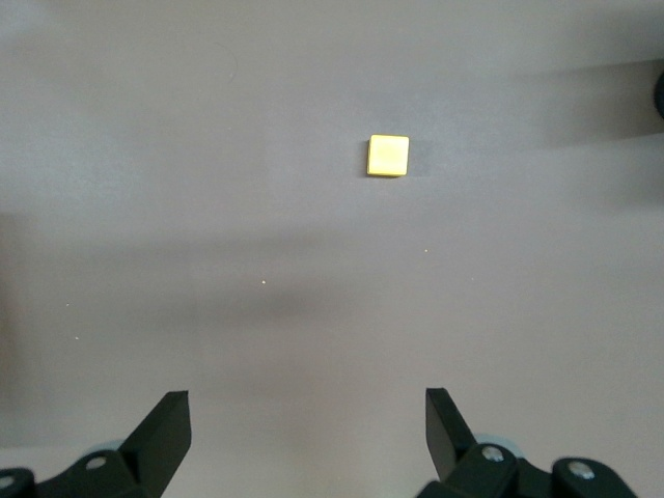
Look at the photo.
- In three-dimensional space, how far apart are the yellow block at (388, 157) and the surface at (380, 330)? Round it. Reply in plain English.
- Best guess: 26 cm.
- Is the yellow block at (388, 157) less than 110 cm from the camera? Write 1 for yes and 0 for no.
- 1
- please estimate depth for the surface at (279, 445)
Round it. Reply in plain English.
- Looks like 65 cm.
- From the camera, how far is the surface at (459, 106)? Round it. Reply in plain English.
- I'd estimate 56 cm.
